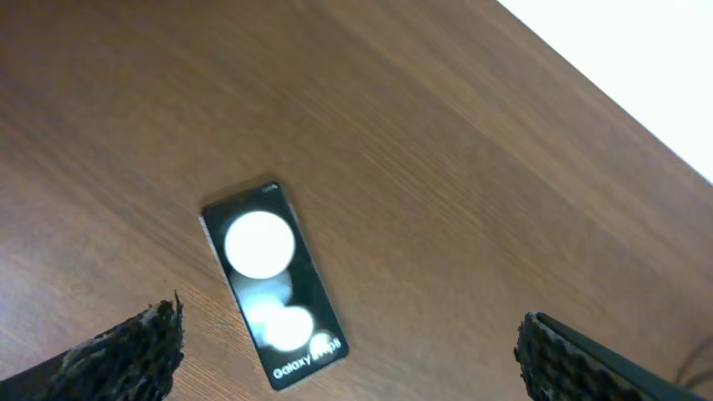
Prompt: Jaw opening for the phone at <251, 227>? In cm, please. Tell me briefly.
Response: It's about 6.9 cm across.

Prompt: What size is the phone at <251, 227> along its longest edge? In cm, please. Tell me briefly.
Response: My estimate is 16.3 cm.

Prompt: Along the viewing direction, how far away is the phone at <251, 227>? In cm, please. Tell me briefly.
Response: Its depth is about 30.5 cm.

